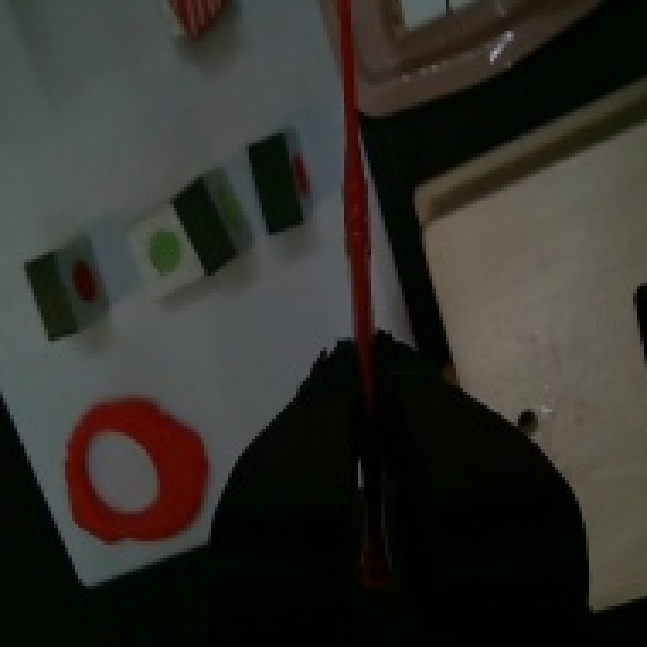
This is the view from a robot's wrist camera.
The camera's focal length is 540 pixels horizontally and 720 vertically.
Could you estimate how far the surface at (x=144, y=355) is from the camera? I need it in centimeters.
It's roughly 34.5 cm from the lens.

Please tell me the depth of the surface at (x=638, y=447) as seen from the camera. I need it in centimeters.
Depth: 21.0 cm.

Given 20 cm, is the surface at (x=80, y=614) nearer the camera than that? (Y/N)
N

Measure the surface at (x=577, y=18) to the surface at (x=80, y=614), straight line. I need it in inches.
17.3 in

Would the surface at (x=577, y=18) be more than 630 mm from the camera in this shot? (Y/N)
N

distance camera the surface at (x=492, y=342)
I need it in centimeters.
The surface at (x=492, y=342) sits about 20.7 cm away.

